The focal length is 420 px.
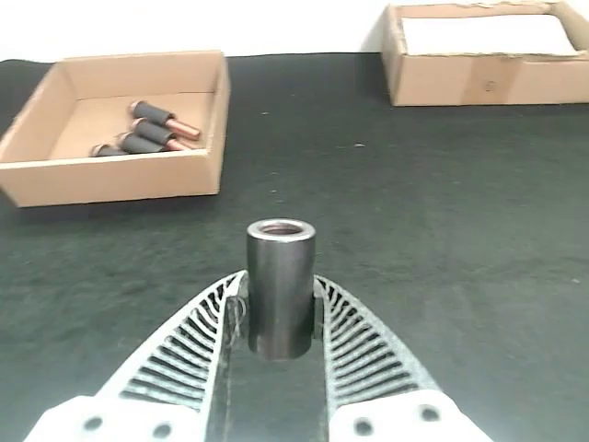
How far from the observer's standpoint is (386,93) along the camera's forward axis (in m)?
0.427

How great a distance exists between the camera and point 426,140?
1.216 feet

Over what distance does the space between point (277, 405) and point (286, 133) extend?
0.800ft

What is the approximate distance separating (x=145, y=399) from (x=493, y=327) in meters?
0.221

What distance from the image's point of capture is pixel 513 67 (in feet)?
1.238

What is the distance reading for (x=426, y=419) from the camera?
0.255 feet

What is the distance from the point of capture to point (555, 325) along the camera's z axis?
0.249m

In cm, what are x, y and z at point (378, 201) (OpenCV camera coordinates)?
(6.8, -1.1, 32.2)

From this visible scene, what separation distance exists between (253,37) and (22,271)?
0.327 metres

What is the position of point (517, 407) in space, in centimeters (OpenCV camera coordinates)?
(11.6, 9.9, 21.4)

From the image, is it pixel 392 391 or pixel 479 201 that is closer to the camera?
pixel 392 391

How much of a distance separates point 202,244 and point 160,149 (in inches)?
3.94

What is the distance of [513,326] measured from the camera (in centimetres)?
24.7

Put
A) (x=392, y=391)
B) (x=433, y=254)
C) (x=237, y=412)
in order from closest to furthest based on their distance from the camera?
(x=392, y=391) → (x=237, y=412) → (x=433, y=254)

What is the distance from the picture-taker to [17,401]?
9.07 inches

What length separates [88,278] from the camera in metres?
0.286

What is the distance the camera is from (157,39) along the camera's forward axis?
464mm

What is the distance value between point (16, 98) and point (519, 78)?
0.497m

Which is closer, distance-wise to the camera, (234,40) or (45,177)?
(45,177)

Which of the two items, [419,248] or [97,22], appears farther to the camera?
[97,22]

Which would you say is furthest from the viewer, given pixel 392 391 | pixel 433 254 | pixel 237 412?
pixel 433 254

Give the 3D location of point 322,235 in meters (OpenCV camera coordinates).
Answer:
(0.023, 0.015, 0.302)

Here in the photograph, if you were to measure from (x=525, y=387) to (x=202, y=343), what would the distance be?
198 millimetres
